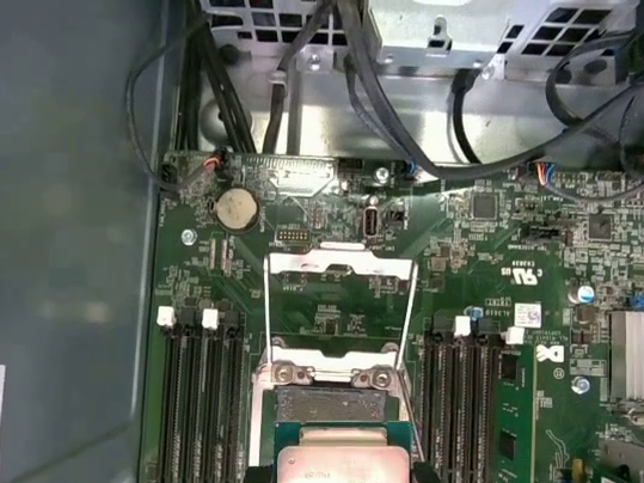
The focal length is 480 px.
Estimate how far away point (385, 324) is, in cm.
23.1
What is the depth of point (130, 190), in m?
0.208
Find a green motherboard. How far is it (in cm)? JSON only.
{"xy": [514, 403], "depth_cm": 20.8}
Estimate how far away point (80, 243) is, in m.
0.168
